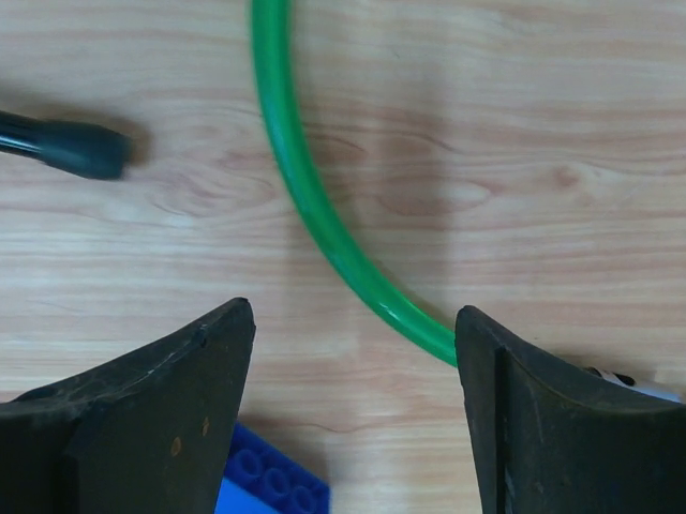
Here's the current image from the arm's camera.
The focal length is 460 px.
camera to pixel column 278, row 25 distance pls
I need it in cm. Return JSON.
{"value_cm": 15}

Find the distance between pixel column 558, row 63 and the camera. I need it in cm. Return JSON.
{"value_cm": 16}

What's the camera depth reading for pixel column 387, row 56? I need it in cm. Return JSON.
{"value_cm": 16}

